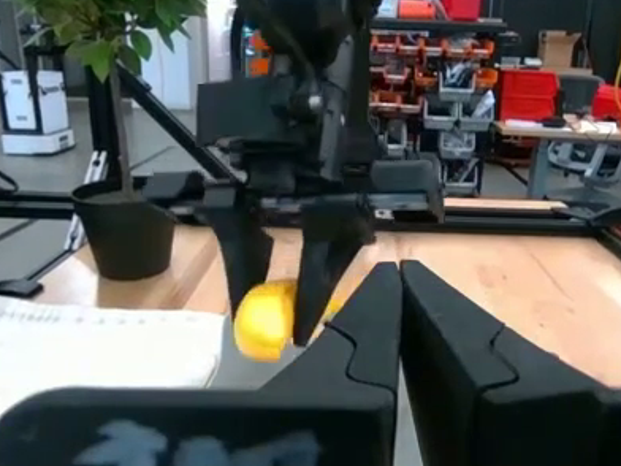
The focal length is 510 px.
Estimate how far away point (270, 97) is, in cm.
25.8
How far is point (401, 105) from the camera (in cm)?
266.6
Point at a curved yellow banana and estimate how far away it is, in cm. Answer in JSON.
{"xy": [265, 319], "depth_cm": 25.8}
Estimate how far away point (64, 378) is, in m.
0.405
